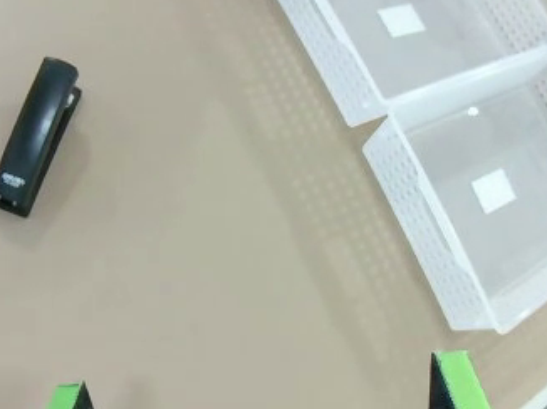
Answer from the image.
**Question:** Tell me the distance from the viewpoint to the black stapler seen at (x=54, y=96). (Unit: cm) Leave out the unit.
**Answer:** 43.7

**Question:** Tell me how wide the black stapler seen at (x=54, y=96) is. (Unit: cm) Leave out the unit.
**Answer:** 3.5

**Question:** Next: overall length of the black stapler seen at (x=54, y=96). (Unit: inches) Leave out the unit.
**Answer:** 4.7

